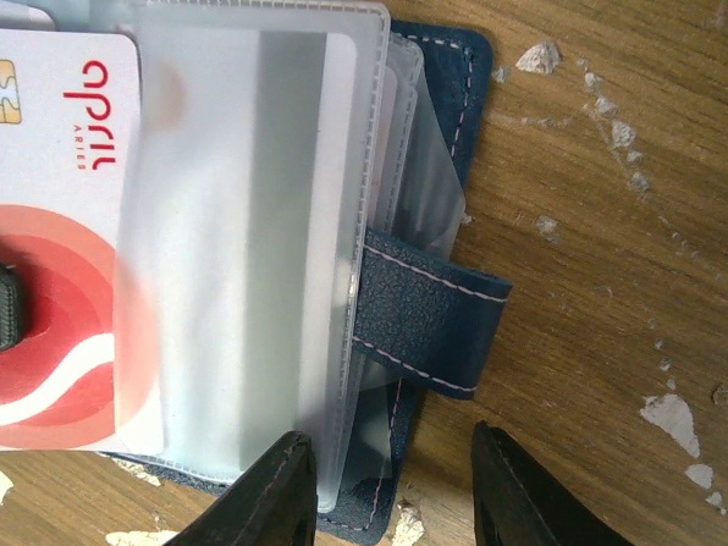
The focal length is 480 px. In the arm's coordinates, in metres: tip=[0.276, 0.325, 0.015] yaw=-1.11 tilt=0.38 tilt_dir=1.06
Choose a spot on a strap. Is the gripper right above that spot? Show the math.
Strap: pixel (428, 316)
Where the gripper would land: (397, 451)
Error right in the image: about 0.008 m
Error up in the image: about 0.030 m
Image right, in the arm's axes = (cos(yaw), sin(yaw)) = (cos(-1.11), sin(-1.11)) = (0.445, -0.896)
Image up, in the arm's axes = (-sin(yaw), cos(yaw)) = (0.896, 0.445)
Move = error right * image right + error up * image up = 0.008 * (0.445, -0.896) + 0.030 * (0.896, 0.445) = (0.030, 0.006) m
Target = tip + move = (0.276, 0.325) + (0.030, 0.006) = (0.306, 0.331) m
Length of the move = sqrt(0.030^2 + 0.006^2) = 0.031 m
Lined up (within 0.02 m)? 0.031 >= 0.02, so no
